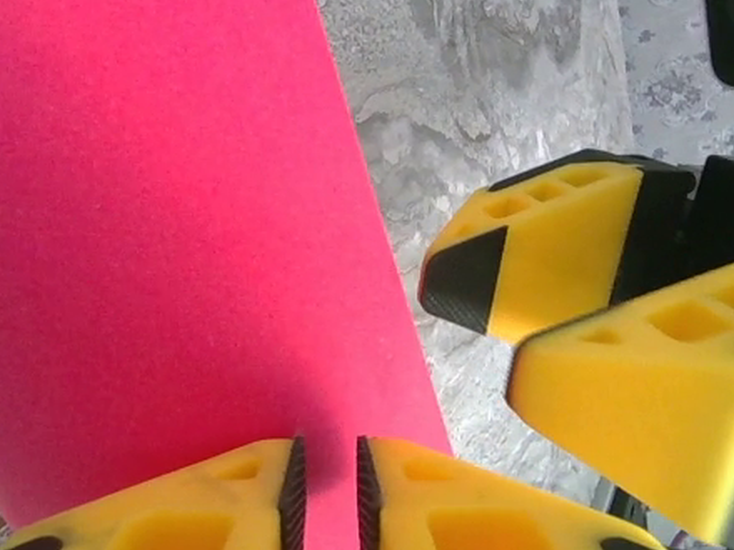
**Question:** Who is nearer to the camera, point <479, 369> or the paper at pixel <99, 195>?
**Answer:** Looks like the paper at pixel <99, 195>.

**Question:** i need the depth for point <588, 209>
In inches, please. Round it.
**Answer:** About 7 in from the camera.

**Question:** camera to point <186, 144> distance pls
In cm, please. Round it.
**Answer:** Around 8 cm.

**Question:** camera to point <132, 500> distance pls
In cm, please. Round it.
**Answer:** Approximately 7 cm.

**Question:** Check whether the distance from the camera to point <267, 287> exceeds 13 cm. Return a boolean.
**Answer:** False

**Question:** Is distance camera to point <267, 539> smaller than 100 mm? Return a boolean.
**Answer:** True

